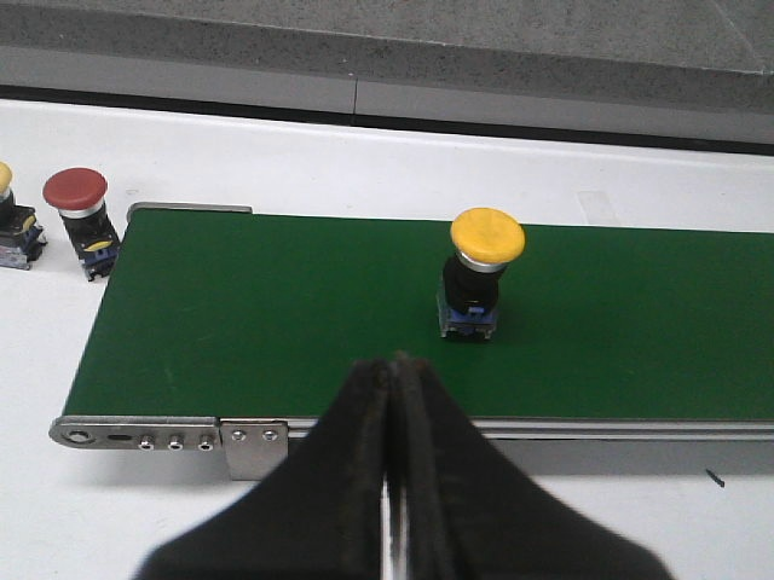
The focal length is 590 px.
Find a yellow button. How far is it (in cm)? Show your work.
Pixel: (485, 232)
Edges: (451, 235), (524, 235)
Apparent span = 524 - 451 = 73 px
Physical span: about 3.6 cm
Distance from the camera = focal length * physical span / apparent span = 590 * 3.6 / 73 = 29.1 cm
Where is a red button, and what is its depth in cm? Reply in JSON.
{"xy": [76, 187], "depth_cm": 38.9}
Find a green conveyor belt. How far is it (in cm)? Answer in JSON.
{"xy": [235, 314], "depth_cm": 34.3}
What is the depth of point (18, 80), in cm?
55.7
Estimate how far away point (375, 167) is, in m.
0.55
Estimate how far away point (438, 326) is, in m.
0.35
